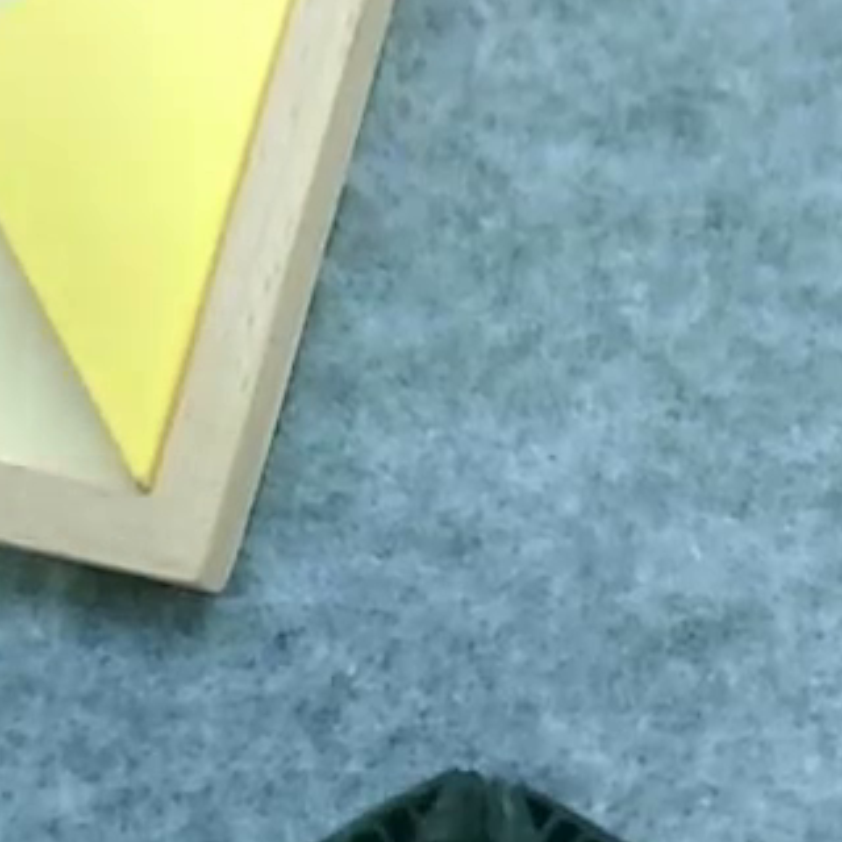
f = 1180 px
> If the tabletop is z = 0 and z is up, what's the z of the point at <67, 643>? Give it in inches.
Its height is 0.0 inches.
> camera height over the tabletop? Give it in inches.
The camera is at 5.5 inches.
